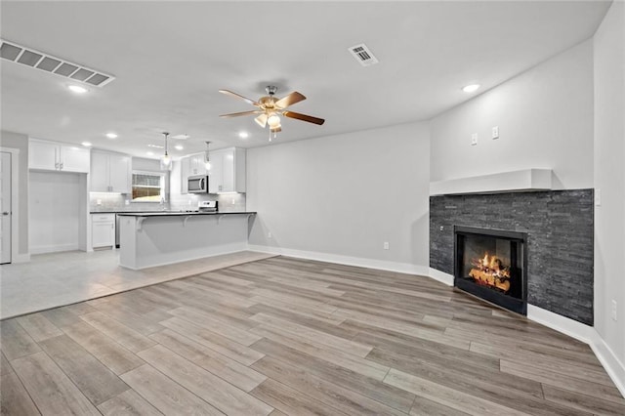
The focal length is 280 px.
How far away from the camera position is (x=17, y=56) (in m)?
2.59

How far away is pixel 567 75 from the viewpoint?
101 inches

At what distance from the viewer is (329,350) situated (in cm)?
226

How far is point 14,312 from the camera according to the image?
116 inches

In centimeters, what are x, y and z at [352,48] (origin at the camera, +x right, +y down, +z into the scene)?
(35, -143, 251)

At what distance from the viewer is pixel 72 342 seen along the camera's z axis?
7.75 ft

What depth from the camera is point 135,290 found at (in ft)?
12.5

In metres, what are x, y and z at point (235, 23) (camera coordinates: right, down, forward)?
(-0.60, -1.43, 2.19)

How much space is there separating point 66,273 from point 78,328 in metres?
2.73

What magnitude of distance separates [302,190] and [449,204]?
120 inches

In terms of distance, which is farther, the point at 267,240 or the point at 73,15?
the point at 267,240

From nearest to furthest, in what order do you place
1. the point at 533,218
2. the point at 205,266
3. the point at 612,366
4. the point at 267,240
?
the point at 612,366 < the point at 533,218 < the point at 205,266 < the point at 267,240

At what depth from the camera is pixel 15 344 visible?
2322 mm

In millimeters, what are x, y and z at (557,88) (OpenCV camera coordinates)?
(2319, -1134, 2664)

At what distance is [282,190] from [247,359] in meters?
4.65

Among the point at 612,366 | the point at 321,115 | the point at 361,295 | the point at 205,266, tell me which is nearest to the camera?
the point at 612,366

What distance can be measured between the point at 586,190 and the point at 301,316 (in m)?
2.83

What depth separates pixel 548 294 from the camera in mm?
2691

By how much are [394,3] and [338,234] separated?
416 centimetres

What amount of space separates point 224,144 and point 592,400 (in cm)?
670

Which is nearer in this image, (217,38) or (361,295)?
(217,38)

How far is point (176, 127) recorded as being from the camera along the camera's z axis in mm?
5098

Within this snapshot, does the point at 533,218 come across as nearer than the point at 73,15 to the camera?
No
